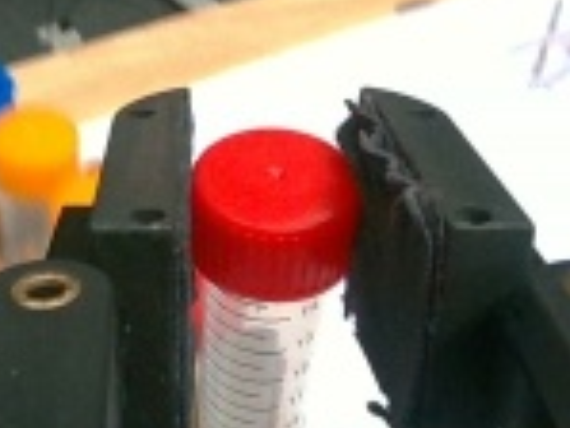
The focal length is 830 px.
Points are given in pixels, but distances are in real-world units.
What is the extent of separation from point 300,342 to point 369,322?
11 mm

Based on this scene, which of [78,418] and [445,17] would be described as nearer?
[78,418]

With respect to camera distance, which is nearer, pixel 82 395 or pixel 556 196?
pixel 82 395

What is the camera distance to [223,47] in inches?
19.62

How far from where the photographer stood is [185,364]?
0.273 ft

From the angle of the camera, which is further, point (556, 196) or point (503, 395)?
point (556, 196)

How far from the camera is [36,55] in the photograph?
1.522m

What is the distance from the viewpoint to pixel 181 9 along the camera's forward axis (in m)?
1.709

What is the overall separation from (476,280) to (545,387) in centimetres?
1.1

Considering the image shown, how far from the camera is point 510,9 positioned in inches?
20.91

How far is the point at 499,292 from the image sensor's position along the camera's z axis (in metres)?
0.078

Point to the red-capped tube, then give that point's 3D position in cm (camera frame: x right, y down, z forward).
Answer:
(269, 326), at (-0.2, 1.3, 10.0)

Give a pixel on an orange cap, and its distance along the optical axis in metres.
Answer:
(28, 154), 0.174 metres

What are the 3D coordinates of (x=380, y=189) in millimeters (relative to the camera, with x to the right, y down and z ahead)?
(10, -3, 91)

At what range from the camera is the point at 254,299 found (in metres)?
0.096

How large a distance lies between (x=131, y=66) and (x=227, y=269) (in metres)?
0.395

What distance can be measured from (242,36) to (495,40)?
0.151 metres

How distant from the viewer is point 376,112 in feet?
0.327

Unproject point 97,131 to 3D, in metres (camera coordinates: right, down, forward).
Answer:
(-0.089, -0.039, 0.385)
